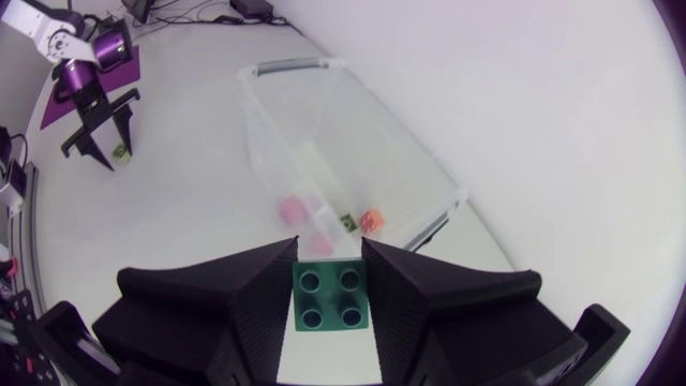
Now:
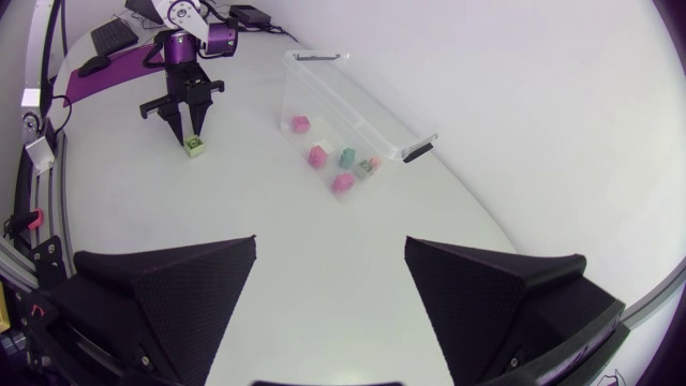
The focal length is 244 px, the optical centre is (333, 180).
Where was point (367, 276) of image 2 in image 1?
[335, 370]
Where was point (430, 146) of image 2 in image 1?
[446, 219]
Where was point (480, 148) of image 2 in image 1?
[514, 189]
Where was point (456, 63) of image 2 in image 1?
[495, 74]
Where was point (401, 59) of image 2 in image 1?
[423, 62]
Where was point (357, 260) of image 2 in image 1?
[326, 351]
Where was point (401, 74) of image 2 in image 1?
[422, 82]
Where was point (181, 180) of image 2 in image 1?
[130, 237]
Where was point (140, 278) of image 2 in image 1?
on the gripper
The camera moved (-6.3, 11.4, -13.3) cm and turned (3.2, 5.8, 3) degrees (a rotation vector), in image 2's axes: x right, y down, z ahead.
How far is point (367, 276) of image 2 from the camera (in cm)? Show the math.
In image 1: (335, 370)
Lens distortion: too large to triangulate
Depth by eye ≈ 37.4 cm
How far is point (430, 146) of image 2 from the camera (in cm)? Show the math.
In image 1: (446, 219)
Lens distortion: too large to triangulate
Depth by eye ≈ 39.4 cm
